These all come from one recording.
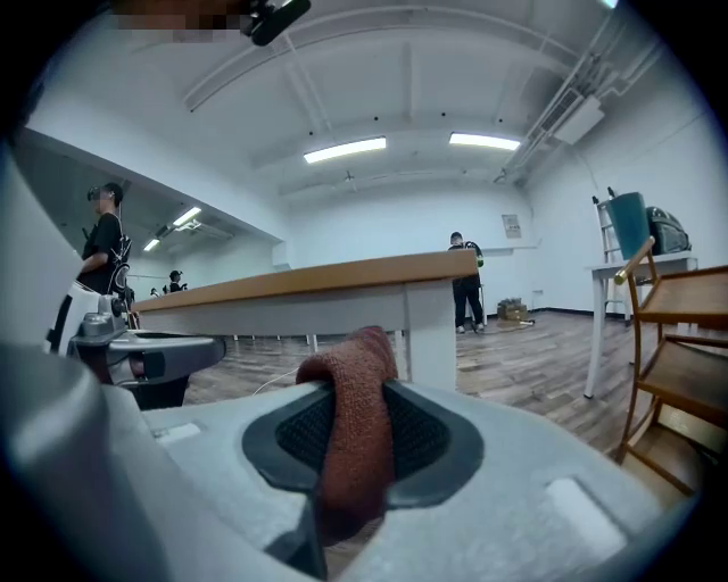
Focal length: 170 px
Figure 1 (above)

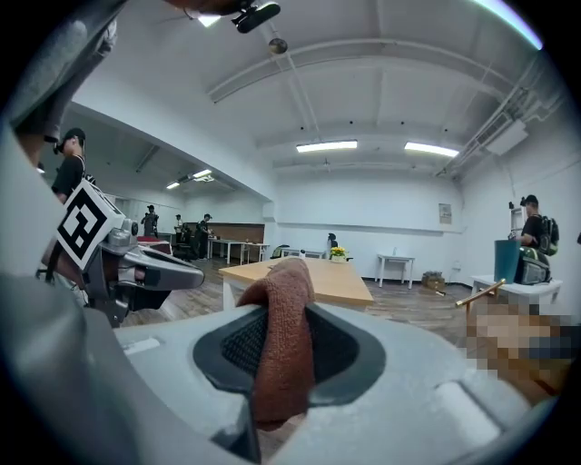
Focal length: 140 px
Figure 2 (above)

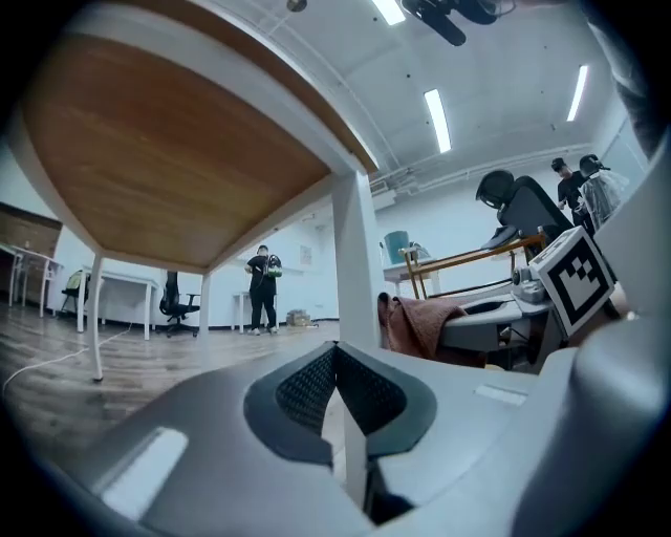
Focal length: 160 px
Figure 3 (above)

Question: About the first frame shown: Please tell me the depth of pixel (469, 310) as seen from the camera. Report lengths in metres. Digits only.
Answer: 3.3

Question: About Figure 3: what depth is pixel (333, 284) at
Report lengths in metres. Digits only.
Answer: 4.7

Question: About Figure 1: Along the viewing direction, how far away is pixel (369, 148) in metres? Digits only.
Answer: 2.0

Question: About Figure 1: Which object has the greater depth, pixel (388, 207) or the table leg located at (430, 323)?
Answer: pixel (388, 207)

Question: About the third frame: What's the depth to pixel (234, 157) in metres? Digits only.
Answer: 0.2

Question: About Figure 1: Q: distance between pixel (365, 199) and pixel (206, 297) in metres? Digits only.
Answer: 3.8

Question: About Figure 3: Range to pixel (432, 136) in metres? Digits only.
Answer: 2.5

